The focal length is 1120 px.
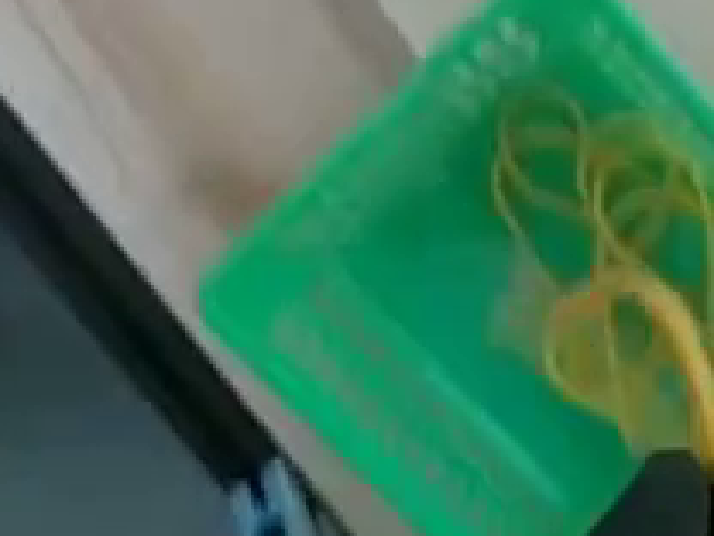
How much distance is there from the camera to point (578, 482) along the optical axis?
0.991ft

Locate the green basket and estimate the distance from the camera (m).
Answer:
[592, 307], 0.291 m

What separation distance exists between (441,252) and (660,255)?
2.28 inches

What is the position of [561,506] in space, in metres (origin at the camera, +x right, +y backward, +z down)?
(0.057, -0.302, 0.066)

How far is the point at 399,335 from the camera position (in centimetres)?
30.3

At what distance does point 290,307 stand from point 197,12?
0.270ft

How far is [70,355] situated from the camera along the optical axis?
1258 mm

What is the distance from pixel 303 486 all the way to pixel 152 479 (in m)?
0.973

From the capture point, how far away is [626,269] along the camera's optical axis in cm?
28.6

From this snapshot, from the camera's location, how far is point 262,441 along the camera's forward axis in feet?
1.061

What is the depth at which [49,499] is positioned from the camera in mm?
1298

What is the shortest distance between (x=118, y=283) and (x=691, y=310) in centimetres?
15.4

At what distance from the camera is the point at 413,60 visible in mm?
294

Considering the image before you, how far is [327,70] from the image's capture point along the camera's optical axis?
29.9 centimetres

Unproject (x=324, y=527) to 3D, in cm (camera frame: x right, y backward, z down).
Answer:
(-0.7, -32.1, 7.3)
